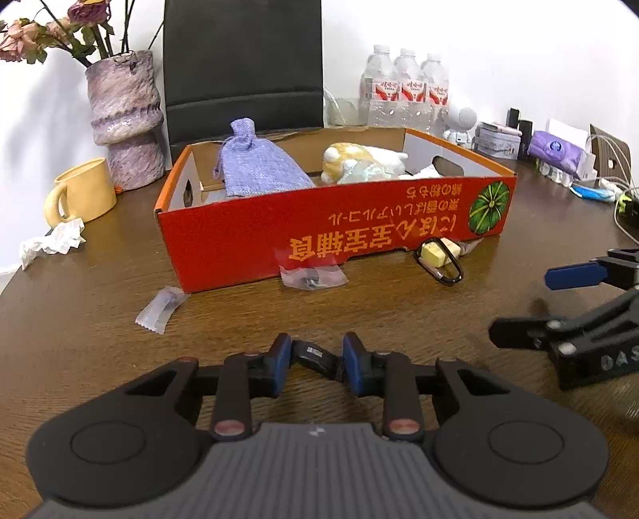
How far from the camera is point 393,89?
19.56 inches

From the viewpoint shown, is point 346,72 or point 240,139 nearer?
point 240,139

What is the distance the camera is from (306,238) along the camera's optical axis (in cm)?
21.7

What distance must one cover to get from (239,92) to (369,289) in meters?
0.372

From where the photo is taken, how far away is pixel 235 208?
0.186 metres

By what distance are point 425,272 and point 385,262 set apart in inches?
1.36

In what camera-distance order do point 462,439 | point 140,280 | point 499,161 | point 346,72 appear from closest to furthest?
point 462,439, point 140,280, point 346,72, point 499,161

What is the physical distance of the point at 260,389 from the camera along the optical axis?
0.315 ft

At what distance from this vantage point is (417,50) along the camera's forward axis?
0.502 meters

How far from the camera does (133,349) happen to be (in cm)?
17.2

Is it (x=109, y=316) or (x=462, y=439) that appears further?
(x=109, y=316)

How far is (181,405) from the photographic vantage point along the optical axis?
0.071 meters

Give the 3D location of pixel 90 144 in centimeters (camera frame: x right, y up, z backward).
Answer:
(-47.0, 25.4, -44.5)

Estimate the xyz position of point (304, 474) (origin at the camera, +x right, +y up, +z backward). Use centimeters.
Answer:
(-0.3, -3.8, -4.6)

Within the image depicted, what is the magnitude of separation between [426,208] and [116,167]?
0.484m

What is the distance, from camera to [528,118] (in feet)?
2.121

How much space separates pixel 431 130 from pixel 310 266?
0.528 meters

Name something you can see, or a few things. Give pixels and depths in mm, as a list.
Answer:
- pale yellow block (437, 252): 239 mm
- lilac pouch (260, 168): 235 mm
- plush toy (360, 162): 247 mm
- small black packet (316, 355): 149 mm
- bench (100, 319): 192 mm
- yellow mug (82, 192): 319 mm
